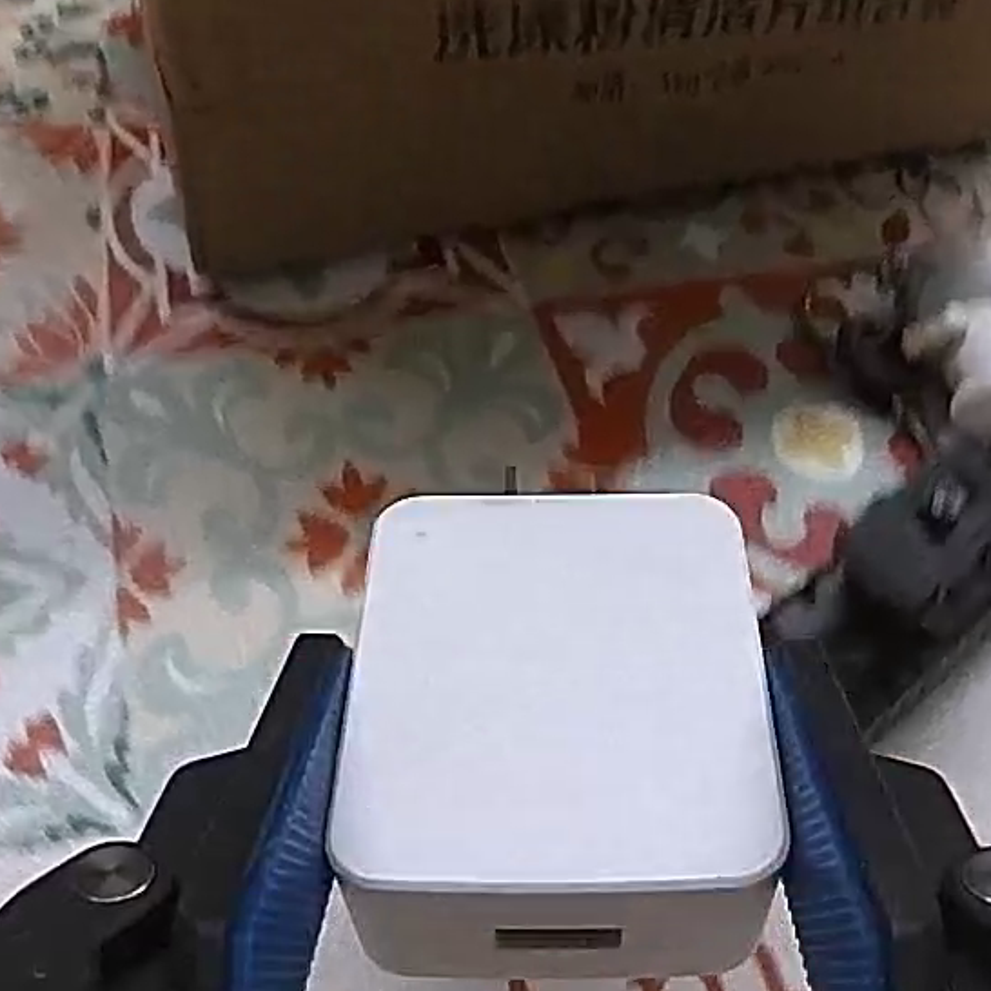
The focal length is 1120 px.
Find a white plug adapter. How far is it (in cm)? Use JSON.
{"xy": [552, 761], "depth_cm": 10.1}
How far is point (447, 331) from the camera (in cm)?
23.3
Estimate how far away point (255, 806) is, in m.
0.091
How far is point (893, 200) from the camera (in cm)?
27.8
